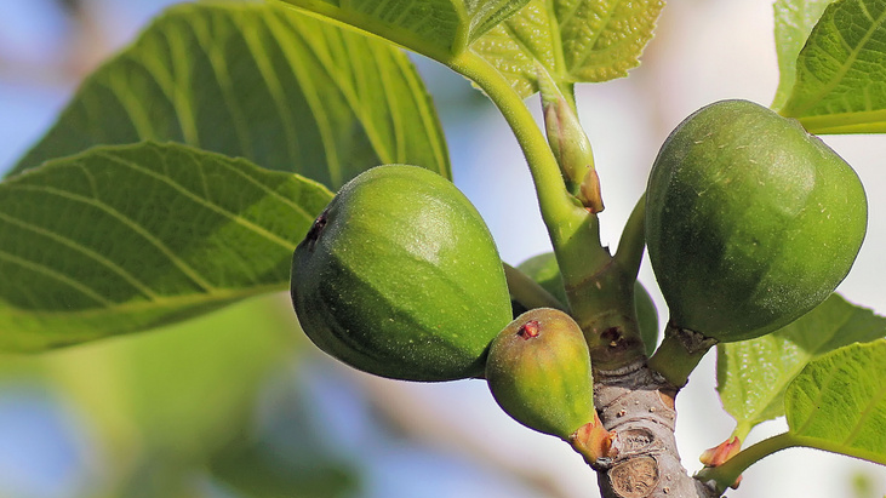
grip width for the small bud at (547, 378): 0.6 inches
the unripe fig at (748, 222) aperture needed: 1.3 inches
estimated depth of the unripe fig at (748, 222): 12.1 inches
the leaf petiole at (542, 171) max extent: 1.6 inches
